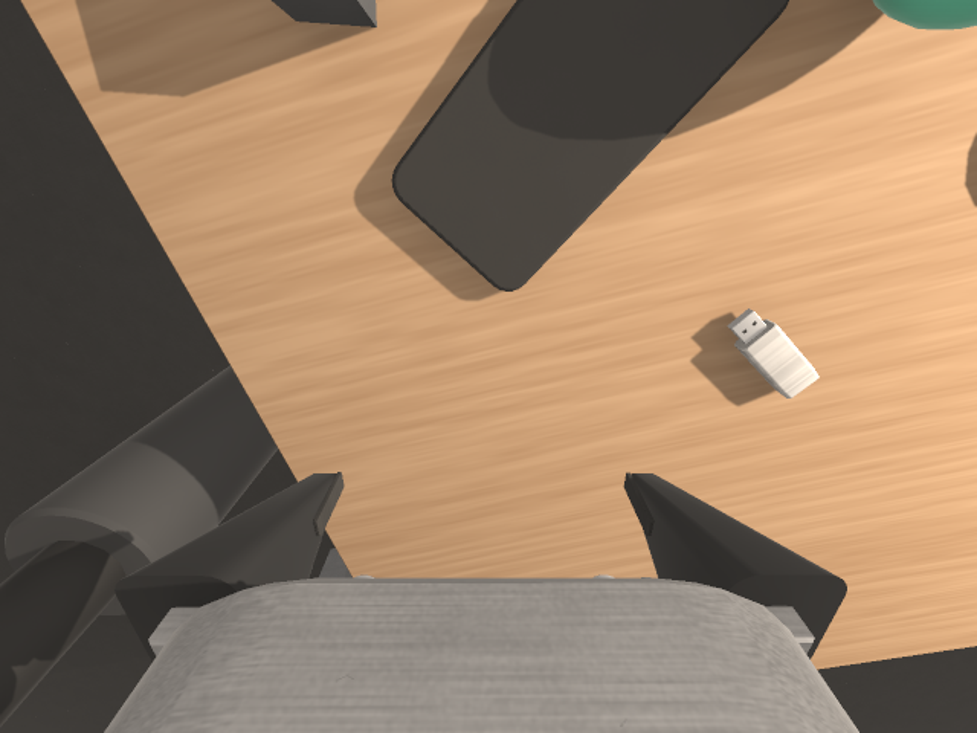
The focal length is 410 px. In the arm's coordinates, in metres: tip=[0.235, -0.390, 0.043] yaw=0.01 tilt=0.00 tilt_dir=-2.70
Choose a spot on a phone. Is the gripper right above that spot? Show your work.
Phone: at (564, 119)
Going straight down, the gripper lands at: (485, 344)
Error right in the image: about 0.030 m
Error up in the image: about 0.096 m
Image right, in the arm's axes = (cos(yaw), sin(yaw)) = (cos(0.01), sin(0.01)) = (1.000, 0.010)
Image up, in the arm's axes = (-sin(yaw), cos(yaw)) = (-0.010, 1.000)
Move = error right * image right + error up * image up = 0.030 * (1.000, 0.010) + 0.096 * (-0.010, 1.000) = (0.029, 0.096) m
Goal = tip + move = (0.235, -0.390) + (0.029, 0.096) = (0.264, -0.294) m
Length of the move = sqrt(0.029^2 + 0.096^2) = 0.100 m
Lined up (within 0.02 m)? 0.100 >= 0.02, so no
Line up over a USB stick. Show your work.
USB stick: at (773, 353)
Going straight down, the gripper lands at: (485, 344)
Error right in the image: about 0.139 m
Error up in the image: about 0.000 m
Image right, in the arm's axes = (cos(yaw), sin(yaw)) = (cos(0.01), sin(0.01)) = (1.000, 0.010)
Image up, in the arm's axes = (-sin(yaw), cos(yaw)) = (-0.010, 1.000)
Move = error right * image right + error up * image up = 0.139 * (1.000, 0.010) + 0.000 * (-0.010, 1.000) = (0.139, 0.001) m
Goal = tip + move = (0.235, -0.390) + (0.139, 0.001) = (0.374, -0.389) m
Length of the move = sqrt(0.139^2 + 0.001^2) = 0.139 m
Lined up before moving (within 0.02 m)? 0.139 >= 0.02, so no
